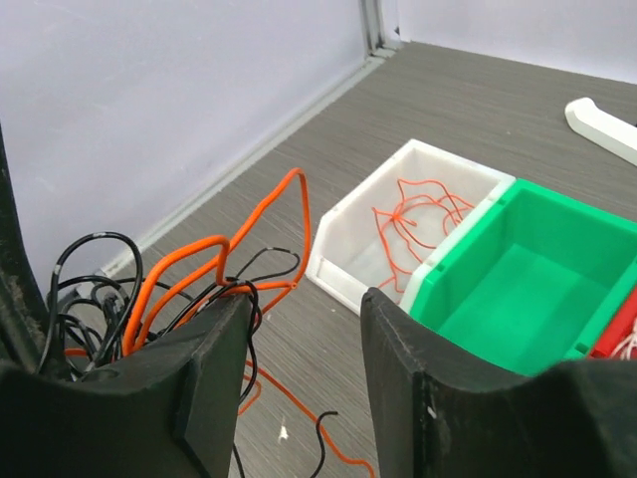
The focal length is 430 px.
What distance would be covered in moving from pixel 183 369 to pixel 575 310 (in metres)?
0.396

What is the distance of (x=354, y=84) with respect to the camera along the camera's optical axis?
0.734 meters

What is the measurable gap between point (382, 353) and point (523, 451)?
0.204 ft

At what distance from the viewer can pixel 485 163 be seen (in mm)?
527

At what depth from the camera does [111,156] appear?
57.8 centimetres

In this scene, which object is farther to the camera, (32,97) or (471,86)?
(471,86)

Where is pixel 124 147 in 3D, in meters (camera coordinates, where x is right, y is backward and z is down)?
(-0.266, -0.587, -0.125)

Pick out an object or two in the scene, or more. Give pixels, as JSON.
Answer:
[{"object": "cables", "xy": [205, 244]}]

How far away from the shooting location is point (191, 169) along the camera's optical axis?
0.677m

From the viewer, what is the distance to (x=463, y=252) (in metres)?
0.356

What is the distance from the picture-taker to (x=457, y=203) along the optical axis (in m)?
0.452

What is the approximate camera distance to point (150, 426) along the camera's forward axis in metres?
0.060

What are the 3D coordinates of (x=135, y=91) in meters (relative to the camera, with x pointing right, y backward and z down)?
(-0.241, -0.564, -0.195)

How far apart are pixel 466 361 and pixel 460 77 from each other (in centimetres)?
66.4

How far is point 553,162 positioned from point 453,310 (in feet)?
0.778

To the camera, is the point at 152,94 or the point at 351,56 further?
the point at 351,56

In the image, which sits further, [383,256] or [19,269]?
[383,256]

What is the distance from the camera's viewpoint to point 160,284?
51.2cm
